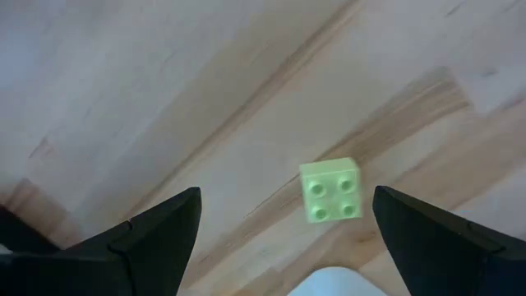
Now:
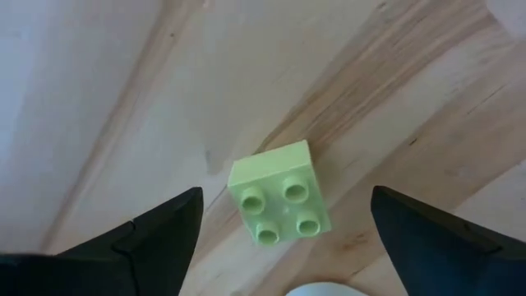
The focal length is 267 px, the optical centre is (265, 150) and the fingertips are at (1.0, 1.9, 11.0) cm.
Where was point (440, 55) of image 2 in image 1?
[436, 120]
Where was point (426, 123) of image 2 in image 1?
[426, 158]
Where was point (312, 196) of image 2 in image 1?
[355, 190]
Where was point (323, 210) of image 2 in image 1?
[358, 202]
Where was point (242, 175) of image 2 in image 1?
[311, 171]
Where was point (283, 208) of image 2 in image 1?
[334, 196]
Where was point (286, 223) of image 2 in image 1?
[333, 207]
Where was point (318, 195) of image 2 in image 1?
[358, 191]
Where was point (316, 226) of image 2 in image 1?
[352, 212]
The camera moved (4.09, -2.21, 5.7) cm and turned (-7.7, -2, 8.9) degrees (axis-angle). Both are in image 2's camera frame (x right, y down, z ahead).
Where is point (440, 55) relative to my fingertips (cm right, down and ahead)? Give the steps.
Same point in image 1: (436, 120)
Lens distortion: small
Corrected for the turn = (436, 120) rotated by (7.7, 2, -8.9) degrees = (445, 53)
Shift in x = 445 − 440 = 5 px, too small to triangulate
Depth ≈ 9.0 cm
Right of the camera = (x − centre x) × depth ÷ focal length = (440 − 265) × 9.0 ÷ 267 = 5.9 cm
Down from the camera = (y − centre y) × depth ÷ focal length = (55 − 150) × 9.0 ÷ 267 = -3.2 cm
Offset = (right, down, depth) − fingertips = (5.9, -3.2, 9.0) − (1.0, 1.9, 11.0) = (4.9, -5.1, -2.0) cm
Between the fingers? no
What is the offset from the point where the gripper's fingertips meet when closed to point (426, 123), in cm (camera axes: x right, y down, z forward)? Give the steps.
Same point in image 1: (426, 158)
Lens distortion: small
Corrected for the turn = (426, 158) rotated by (7.7, 2, -8.9) degrees = (437, 95)
Shift in y = 95 − 123 = -28 px
Pixels from centre = 95 − 150 = -55 px
Depth = (focal length × move down − pixels from centre × move ahead) ÷ shift = (267 × (-2.21) − (-55) × 5.7) ÷ (-28) = (-590.07 − (-313.5)) ÷ (-28) = -276.57 ÷ (-28) = 9.9 cm
Right of the camera = (x − centre x) × depth ÷ focal length = (426 − 265) × 9.9 ÷ 267 = 6.0 cm
Down from the camera = (y − centre y) × depth ÷ focal length = (123 − 150) × 9.9 ÷ 267 = -1.0 cm
Offset = (right, down, depth) − fingertips = (6.0, -1.0, 9.9) − (1.0, 1.9, 11.0) = (5.0, -2.9, -1.1) cm
Between the fingers? no
